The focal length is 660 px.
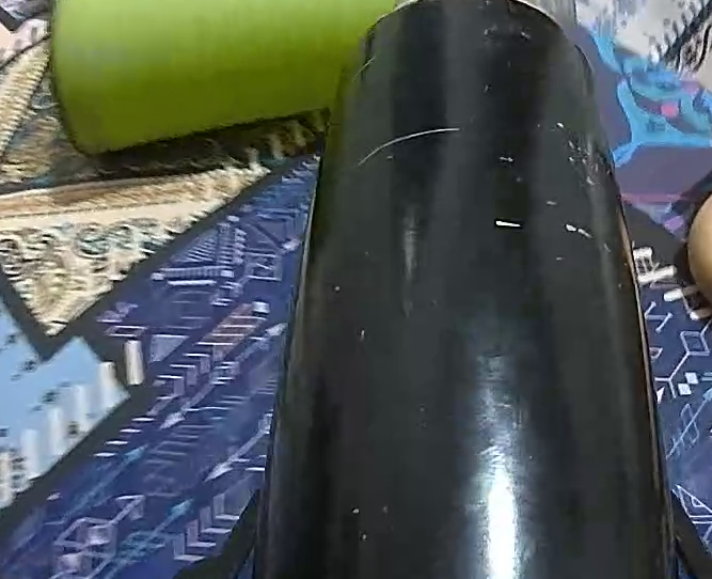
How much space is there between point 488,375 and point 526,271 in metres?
0.018

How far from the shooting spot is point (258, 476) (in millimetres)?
160

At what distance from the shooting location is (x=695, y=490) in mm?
151

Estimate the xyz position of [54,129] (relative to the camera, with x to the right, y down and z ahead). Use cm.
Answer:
(-12.8, -6.8, 25.2)

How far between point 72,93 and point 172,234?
5.8cm

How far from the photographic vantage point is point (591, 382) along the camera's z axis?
3.18 inches

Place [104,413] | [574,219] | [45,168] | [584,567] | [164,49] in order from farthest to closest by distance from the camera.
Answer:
[45,168], [164,49], [104,413], [574,219], [584,567]

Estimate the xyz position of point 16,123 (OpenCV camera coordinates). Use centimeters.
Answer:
(-15.2, -7.5, 26.0)

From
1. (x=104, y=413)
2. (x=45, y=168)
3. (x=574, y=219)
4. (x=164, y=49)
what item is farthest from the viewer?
(x=45, y=168)

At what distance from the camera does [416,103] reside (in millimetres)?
111

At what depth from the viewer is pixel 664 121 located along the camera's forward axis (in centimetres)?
23.6

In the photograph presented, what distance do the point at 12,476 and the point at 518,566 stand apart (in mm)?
153

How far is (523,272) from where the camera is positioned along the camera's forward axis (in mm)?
88

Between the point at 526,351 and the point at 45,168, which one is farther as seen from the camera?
the point at 45,168

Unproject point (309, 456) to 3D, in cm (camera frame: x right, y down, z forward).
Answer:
(-0.6, 2.1, 8.1)

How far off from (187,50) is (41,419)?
0.119 meters

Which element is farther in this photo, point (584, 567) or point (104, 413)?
point (104, 413)

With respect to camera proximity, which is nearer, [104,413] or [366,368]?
[366,368]

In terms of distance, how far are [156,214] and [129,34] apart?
6.1 centimetres

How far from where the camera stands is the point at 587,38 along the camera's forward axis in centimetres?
27.1

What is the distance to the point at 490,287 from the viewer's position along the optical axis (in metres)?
0.085

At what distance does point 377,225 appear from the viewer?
0.098 meters

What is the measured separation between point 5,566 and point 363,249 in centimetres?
13.3
